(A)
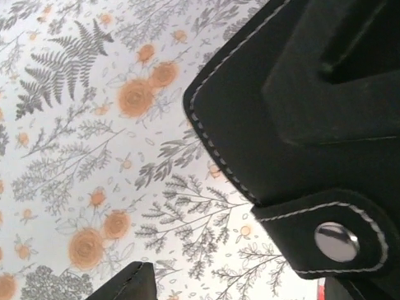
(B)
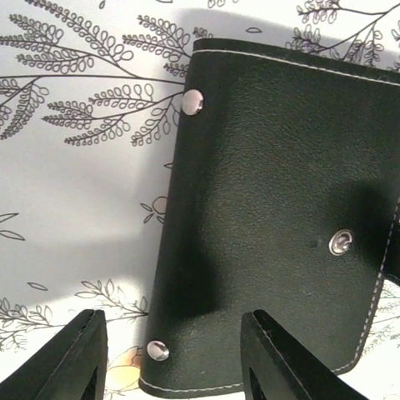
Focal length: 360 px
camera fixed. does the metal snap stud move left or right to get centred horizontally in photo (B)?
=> left
